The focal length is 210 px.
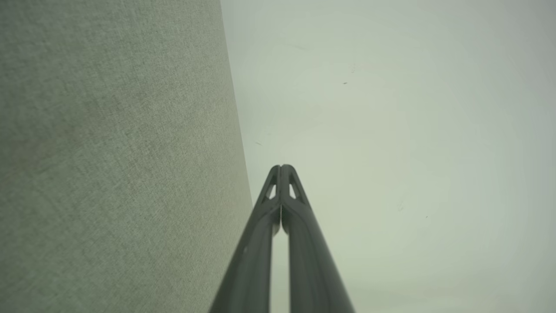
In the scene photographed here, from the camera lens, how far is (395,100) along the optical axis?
1.305 feet

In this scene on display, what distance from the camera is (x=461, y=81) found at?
1.195ft

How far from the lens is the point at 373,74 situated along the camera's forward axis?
39.2 centimetres

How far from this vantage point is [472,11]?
1.076 ft

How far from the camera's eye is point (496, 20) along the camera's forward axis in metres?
0.33

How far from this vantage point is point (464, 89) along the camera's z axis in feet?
1.21

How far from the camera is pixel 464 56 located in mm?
356

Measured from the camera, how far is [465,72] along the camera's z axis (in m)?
0.36

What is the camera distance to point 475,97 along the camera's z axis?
0.37 metres
